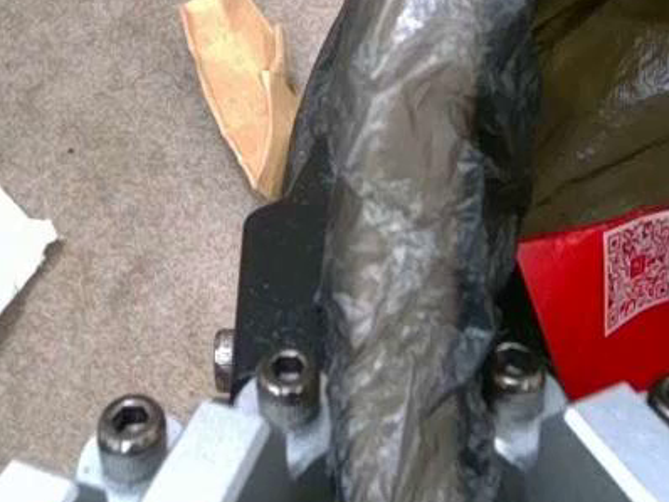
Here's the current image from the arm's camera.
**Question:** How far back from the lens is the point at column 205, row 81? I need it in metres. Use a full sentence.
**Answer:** The camera is separated from the point at column 205, row 81 by 0.685 meters.

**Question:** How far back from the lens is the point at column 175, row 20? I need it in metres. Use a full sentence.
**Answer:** The camera is separated from the point at column 175, row 20 by 0.769 meters.

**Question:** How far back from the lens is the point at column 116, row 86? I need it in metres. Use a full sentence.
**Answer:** The camera is separated from the point at column 116, row 86 by 0.723 meters.

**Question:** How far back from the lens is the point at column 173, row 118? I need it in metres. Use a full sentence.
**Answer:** The camera is separated from the point at column 173, row 118 by 0.705 meters.

